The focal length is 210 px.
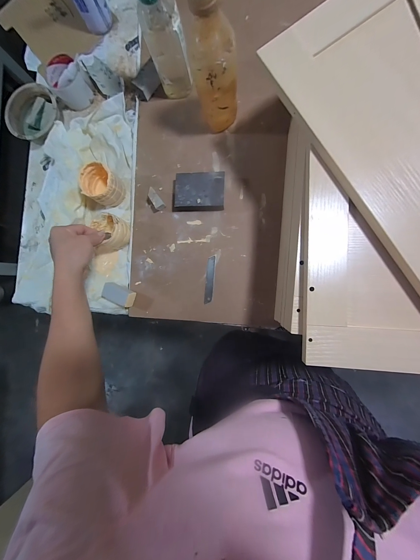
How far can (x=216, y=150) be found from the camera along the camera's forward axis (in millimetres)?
439

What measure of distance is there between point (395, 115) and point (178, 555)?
46.3 cm

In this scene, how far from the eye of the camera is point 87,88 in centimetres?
47.4

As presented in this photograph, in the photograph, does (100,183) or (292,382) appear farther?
(100,183)

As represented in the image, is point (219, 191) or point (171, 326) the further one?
point (171, 326)

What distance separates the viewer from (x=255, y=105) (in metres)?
0.428

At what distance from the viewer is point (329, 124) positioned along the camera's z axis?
0.253 meters

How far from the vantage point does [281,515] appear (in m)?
0.154

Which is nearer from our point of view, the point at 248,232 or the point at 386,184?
the point at 386,184

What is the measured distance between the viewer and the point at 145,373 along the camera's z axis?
1454 mm

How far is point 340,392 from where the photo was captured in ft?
1.081

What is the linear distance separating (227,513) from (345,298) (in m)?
0.243

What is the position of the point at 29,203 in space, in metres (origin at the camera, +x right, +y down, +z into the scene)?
(-0.449, -0.190, 0.515)

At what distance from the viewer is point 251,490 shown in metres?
0.166

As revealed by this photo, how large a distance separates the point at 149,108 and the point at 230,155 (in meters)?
0.212

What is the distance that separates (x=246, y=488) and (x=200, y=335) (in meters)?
1.286

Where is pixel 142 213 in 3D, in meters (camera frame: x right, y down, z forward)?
(-0.150, -0.146, 0.458)

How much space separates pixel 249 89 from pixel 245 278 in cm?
40.5

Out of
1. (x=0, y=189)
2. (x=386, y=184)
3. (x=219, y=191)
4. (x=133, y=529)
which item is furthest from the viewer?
(x=0, y=189)

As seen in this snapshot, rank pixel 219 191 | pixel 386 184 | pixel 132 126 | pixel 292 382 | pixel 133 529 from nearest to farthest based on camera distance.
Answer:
pixel 133 529, pixel 386 184, pixel 292 382, pixel 219 191, pixel 132 126

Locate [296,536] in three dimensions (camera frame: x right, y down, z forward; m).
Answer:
(0.060, 0.179, 0.145)

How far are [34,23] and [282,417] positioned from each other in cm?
95.3

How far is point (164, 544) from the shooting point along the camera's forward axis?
14.6cm
